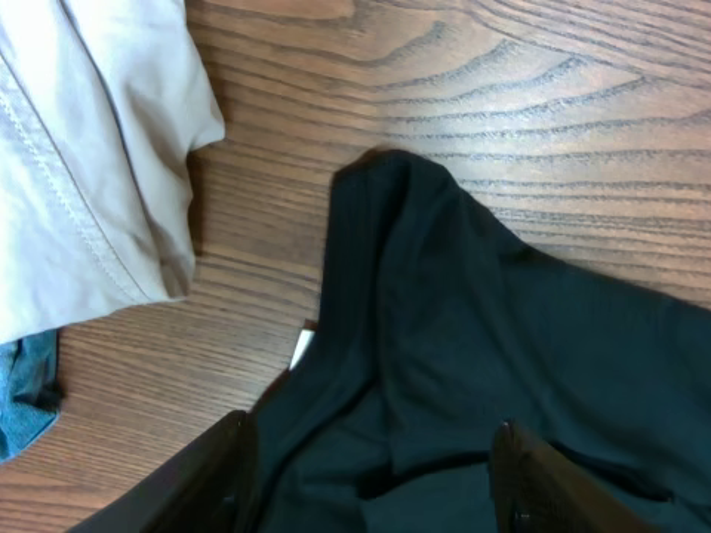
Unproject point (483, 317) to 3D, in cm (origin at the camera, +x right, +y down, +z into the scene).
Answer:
(6.4, 2.5, 23.6)

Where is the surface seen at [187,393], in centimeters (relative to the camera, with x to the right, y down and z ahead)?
(-9.0, 6.8, 26.2)

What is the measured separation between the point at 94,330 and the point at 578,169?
25.4cm

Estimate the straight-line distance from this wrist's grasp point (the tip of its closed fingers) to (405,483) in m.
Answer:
0.187

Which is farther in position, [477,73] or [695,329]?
[695,329]

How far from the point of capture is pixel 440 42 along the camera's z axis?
20.7 centimetres

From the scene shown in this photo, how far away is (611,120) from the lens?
0.212 metres

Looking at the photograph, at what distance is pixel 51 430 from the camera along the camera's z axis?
273 mm

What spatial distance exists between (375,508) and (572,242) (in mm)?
177

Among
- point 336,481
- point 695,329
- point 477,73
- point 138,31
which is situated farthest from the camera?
point 336,481

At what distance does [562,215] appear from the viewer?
22.5cm

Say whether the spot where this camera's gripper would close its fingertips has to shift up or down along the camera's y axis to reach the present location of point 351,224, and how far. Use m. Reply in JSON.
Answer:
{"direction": "up", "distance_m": 0.054}

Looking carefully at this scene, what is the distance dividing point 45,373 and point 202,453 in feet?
0.731

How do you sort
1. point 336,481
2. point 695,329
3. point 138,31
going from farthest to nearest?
point 336,481 > point 695,329 > point 138,31

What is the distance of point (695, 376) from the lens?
23.6cm

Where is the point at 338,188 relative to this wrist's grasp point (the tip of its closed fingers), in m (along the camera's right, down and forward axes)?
(-0.011, -0.070, 0.129)

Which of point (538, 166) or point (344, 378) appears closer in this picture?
point (538, 166)

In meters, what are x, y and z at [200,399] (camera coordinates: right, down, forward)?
(-0.083, 0.072, 0.263)

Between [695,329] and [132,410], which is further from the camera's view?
[132,410]

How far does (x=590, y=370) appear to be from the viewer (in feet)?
0.786

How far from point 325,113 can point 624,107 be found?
5.31 inches

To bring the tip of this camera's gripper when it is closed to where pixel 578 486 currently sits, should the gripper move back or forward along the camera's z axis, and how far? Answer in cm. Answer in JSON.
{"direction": "back", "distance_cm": 3.2}

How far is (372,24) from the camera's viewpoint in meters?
0.206

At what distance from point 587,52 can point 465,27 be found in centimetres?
5.5

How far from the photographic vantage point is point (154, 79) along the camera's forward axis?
0.178 m

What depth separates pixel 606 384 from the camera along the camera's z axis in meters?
0.240

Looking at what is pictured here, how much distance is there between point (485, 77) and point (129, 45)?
0.142 meters
